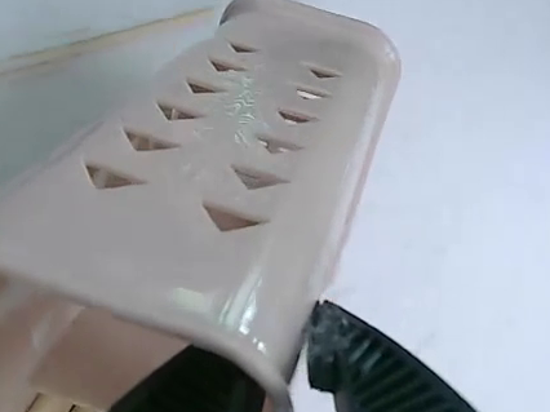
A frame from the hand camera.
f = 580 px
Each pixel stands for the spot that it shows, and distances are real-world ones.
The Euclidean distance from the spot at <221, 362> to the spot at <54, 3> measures 27.4 centimeters.
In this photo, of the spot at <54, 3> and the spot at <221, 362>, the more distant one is the spot at <54, 3>.
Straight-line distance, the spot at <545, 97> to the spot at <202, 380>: 36.1 centimeters.
